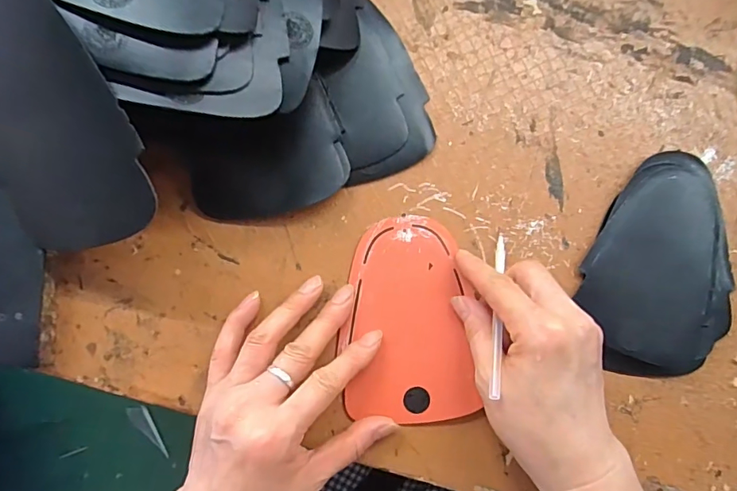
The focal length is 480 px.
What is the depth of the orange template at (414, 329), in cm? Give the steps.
Endpoints: (388, 217), (418, 425)
Physical span ≈ 13.7 cm
Span in the image = √((418 − 388)² + (425 − 217)²) = 210 px
Depth = focal length × physical span / span in the image = 480 × 13.7 / 210 = 31.3 cm
